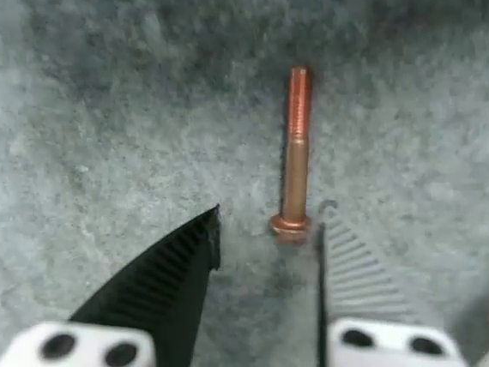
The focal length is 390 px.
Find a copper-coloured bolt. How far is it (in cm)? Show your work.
Position in the image: (290, 225)
Endpoints: (290, 242), (291, 72)
Size in the image = √((291 − 290)² + (242 − 72)²) = 170 px
Actual size ≈ 7.6 cm
Distance from the camera = focal length × actual size ÷ size in the image = 390 × 7.6 ÷ 170 = 17.4 cm
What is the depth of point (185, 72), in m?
0.17
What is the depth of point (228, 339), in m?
0.21
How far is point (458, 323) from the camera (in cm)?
17.5
